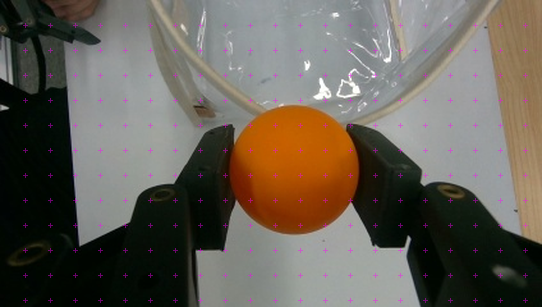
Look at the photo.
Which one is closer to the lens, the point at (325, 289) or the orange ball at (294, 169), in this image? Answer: orange ball at (294, 169)
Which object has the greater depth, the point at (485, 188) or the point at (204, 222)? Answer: point at (485, 188)
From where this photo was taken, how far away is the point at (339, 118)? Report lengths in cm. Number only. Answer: 31.2
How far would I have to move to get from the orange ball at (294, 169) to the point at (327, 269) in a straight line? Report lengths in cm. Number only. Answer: 26.0
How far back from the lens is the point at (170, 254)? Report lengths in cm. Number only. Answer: 5.3
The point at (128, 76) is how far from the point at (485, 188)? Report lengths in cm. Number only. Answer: 42.5
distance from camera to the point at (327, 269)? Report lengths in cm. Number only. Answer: 30.5
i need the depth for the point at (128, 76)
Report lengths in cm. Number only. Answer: 33.8
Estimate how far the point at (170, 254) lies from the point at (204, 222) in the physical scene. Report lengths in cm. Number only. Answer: 2.5
